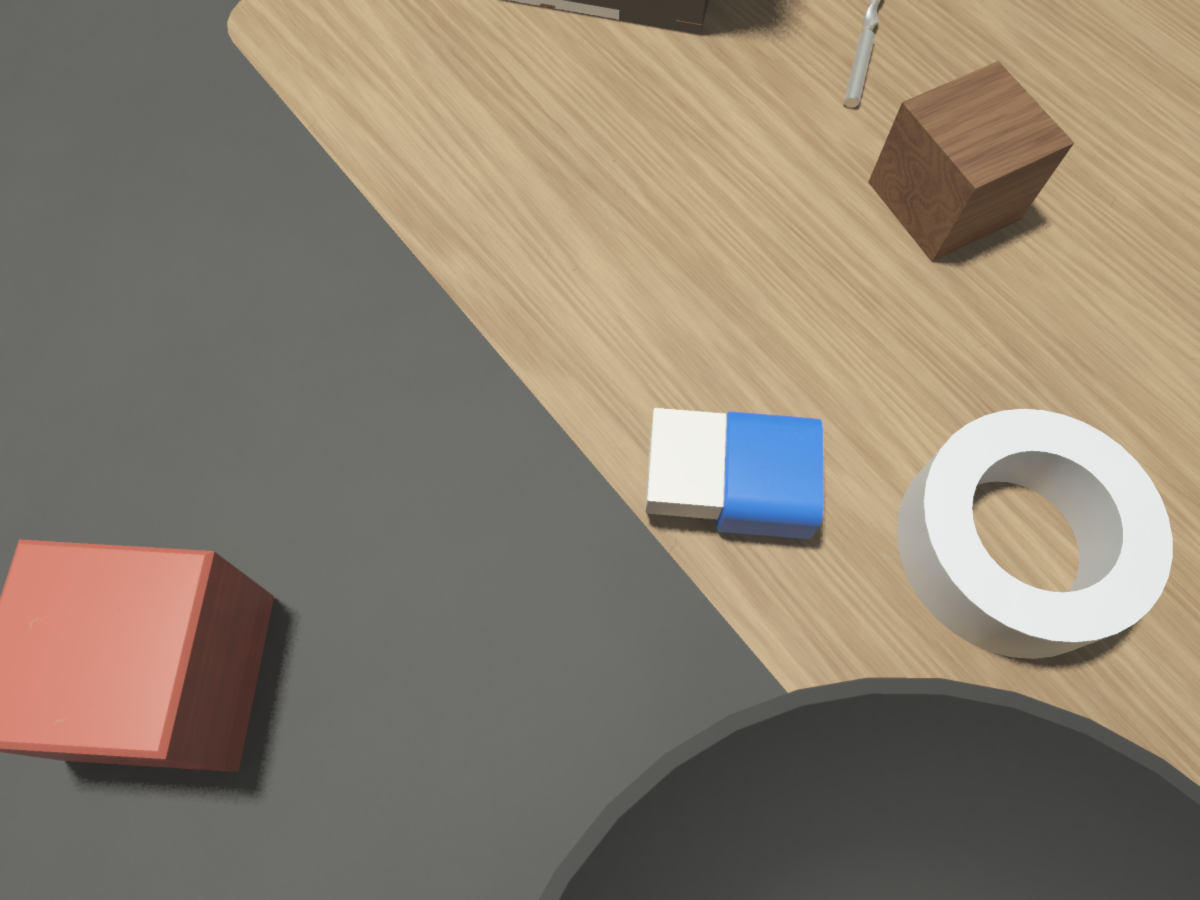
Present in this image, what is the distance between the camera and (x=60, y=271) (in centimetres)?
23.9

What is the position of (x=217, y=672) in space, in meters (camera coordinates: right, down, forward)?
(-0.075, 0.043, 0.176)

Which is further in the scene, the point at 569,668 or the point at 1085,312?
the point at 1085,312

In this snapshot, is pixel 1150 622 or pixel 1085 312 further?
pixel 1085 312

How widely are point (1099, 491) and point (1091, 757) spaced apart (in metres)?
0.060

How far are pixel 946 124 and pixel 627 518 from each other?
0.409 ft

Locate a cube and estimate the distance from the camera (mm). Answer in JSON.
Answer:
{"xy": [967, 159], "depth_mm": 218}

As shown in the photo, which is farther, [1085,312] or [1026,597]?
[1085,312]

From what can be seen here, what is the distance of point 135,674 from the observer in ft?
0.530

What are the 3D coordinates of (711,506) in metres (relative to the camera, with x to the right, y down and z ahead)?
(0.024, 0.012, 0.198)

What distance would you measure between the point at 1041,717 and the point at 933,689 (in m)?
0.020

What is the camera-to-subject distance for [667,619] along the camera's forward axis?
8.03 inches

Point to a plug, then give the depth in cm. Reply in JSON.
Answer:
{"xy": [738, 471], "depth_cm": 19.9}

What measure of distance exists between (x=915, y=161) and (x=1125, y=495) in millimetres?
96

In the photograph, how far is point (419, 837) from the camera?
18.6 cm

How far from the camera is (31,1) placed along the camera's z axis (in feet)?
0.909

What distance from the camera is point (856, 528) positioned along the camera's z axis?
213 mm

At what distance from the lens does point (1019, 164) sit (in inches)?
8.56

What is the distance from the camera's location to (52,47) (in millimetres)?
270
